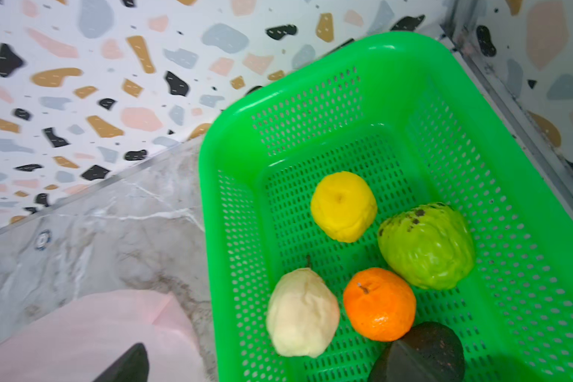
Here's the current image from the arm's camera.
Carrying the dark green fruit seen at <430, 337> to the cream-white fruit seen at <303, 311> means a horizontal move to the left in the frame.
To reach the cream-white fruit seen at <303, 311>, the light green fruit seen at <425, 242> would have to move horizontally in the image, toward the left.
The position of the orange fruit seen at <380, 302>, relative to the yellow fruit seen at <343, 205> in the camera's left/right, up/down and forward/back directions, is 1.0 inches to the right, 3.1 inches down and 1.0 inches back.
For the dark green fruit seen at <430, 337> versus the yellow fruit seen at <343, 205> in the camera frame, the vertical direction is down.
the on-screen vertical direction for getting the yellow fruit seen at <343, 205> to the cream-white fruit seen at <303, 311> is down
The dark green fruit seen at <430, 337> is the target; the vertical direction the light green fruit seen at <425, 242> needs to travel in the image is down.
